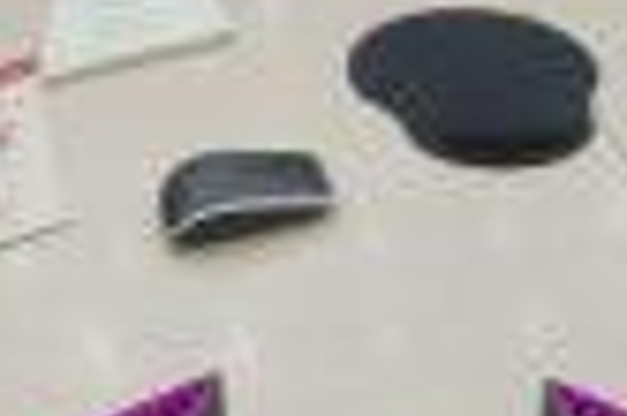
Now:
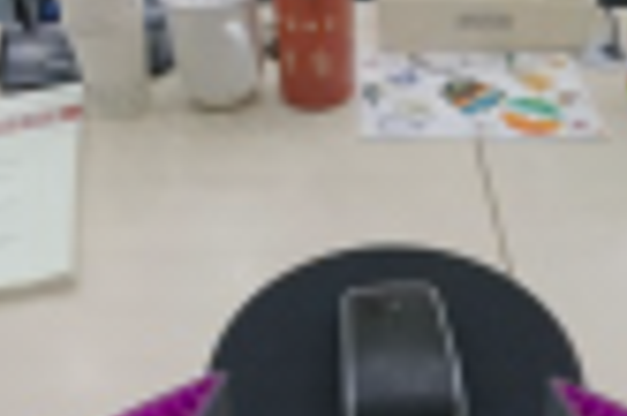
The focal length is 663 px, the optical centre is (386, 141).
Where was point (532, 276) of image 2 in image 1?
[553, 19]
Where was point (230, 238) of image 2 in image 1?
[340, 13]
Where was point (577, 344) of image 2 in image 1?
[592, 47]
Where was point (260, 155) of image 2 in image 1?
out of view
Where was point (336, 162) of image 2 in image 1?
out of view
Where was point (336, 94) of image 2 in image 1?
out of view
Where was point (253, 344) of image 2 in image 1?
[374, 51]
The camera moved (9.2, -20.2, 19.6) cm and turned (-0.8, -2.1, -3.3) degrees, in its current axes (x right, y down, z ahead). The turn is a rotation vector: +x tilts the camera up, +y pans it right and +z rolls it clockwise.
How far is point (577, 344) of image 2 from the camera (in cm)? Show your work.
Match in image 1: (592, 47)
Lens distortion: too large to triangulate
Depth: about 37.2 cm
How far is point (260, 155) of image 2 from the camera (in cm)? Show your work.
Match in image 1: out of view, so can't triangulate
Depth: about 51.8 cm
